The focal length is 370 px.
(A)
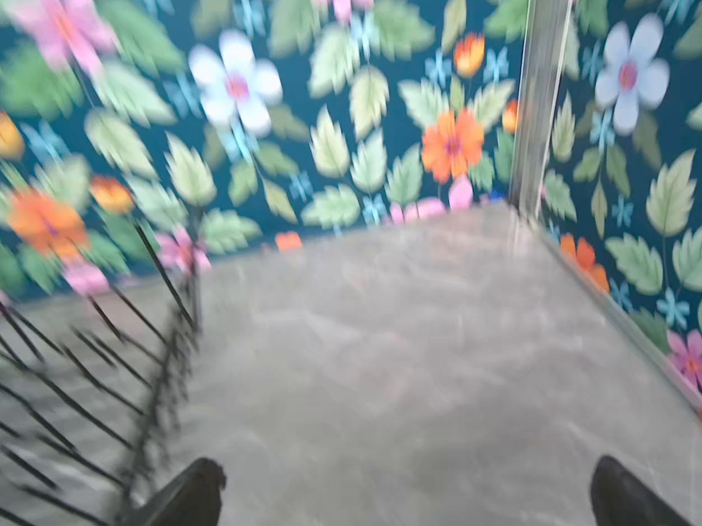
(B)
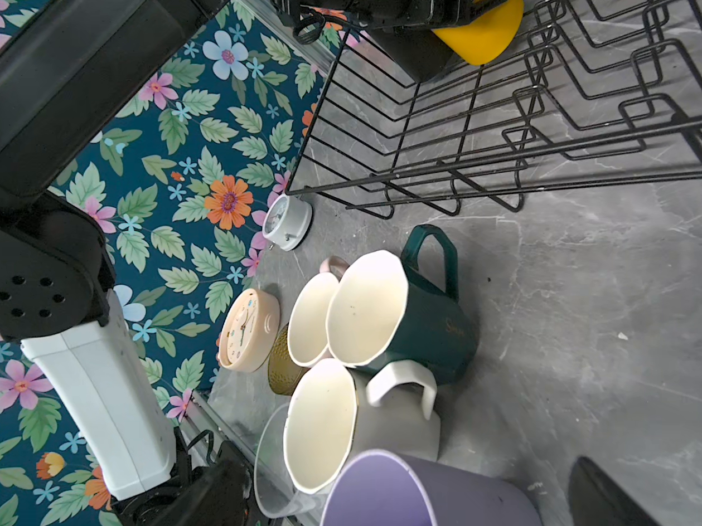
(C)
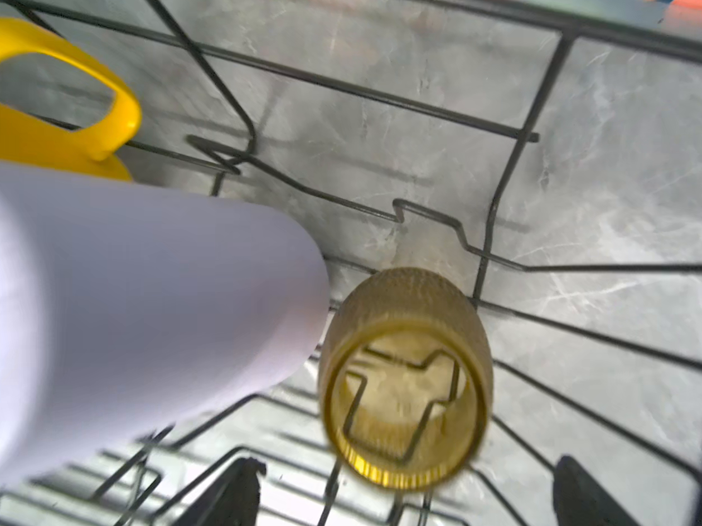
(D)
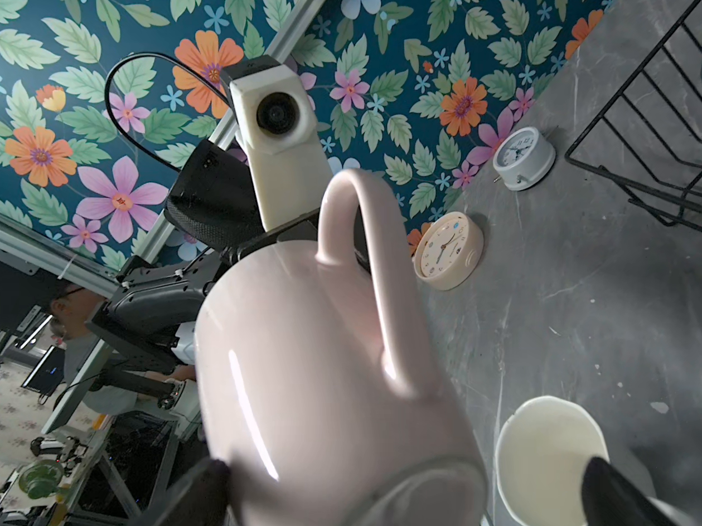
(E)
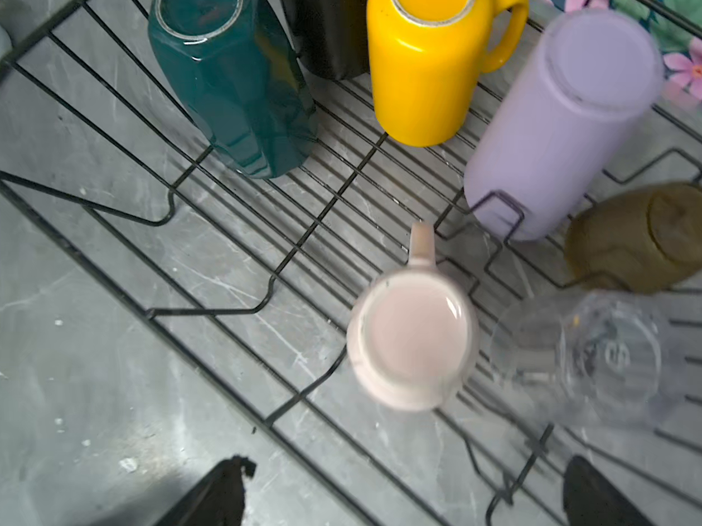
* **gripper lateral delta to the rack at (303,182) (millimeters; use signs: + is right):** -79
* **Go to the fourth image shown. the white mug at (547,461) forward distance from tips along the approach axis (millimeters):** 134
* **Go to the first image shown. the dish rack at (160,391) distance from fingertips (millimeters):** 330
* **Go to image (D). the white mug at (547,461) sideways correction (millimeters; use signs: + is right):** 118
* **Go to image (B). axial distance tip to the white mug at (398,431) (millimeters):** 128
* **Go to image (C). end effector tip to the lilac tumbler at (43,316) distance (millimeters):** 78
